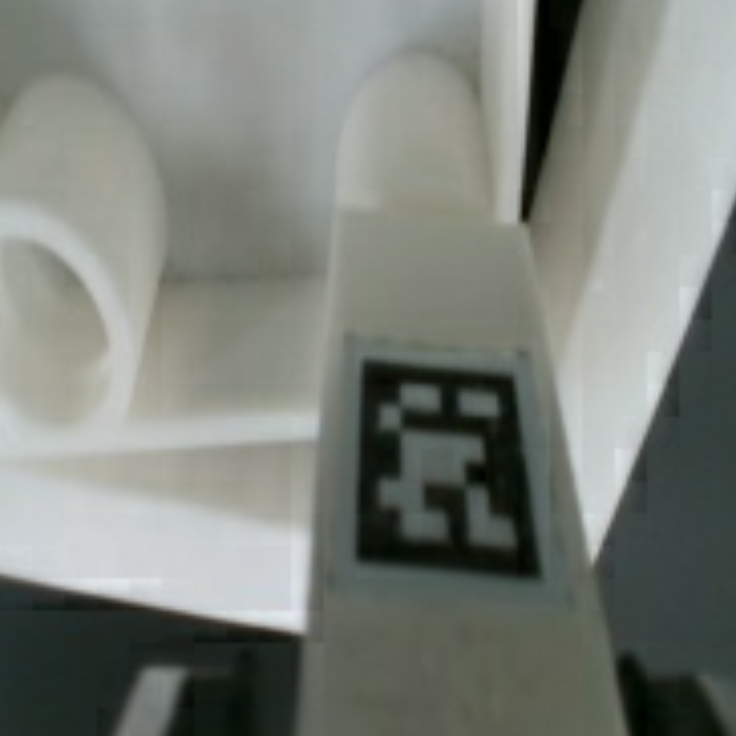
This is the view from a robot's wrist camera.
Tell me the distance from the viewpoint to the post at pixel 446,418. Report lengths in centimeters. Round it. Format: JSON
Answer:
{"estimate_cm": 8}
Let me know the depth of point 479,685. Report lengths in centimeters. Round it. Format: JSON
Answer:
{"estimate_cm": 7}
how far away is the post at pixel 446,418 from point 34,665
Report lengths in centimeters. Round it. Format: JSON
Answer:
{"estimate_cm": 17}
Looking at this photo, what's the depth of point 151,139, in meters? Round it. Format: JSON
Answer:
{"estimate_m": 0.13}
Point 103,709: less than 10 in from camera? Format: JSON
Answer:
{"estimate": true}
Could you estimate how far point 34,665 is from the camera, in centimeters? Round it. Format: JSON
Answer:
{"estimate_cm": 20}
